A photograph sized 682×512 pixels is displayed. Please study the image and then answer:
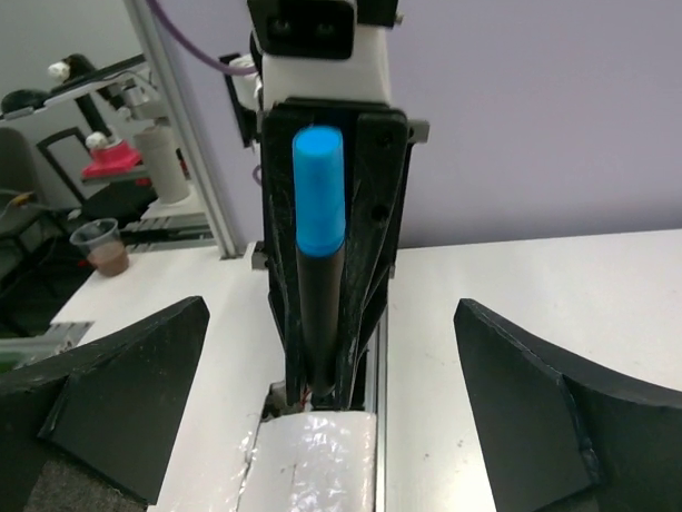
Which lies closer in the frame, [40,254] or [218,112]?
[218,112]

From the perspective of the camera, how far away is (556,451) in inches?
3.05

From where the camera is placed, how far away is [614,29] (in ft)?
2.02

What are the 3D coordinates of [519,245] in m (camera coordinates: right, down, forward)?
(0.316, -0.019, 0.770)

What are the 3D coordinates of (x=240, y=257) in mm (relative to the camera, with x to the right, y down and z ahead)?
(-200, 3, 876)

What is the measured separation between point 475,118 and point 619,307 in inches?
14.14

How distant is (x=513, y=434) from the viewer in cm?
9.8

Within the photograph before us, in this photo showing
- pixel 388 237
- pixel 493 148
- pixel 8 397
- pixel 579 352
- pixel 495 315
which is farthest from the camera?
pixel 493 148

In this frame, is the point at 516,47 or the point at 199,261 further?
the point at 199,261

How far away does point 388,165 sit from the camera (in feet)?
0.62

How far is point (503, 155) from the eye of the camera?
738mm

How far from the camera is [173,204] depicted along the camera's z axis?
1152 millimetres

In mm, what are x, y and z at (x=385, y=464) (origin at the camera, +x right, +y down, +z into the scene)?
(49, 232, 485)

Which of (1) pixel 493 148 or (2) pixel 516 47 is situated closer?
(2) pixel 516 47

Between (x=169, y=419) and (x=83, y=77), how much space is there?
896mm

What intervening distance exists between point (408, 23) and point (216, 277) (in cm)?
54.7

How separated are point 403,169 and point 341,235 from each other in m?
0.08

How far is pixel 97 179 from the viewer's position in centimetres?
138.2

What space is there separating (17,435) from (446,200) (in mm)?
779

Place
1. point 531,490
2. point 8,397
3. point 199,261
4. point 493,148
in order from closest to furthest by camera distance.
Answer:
point 8,397 → point 531,490 → point 493,148 → point 199,261

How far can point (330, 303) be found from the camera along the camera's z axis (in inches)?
6.29

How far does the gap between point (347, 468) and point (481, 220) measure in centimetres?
51.4

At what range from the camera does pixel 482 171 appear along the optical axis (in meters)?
0.76
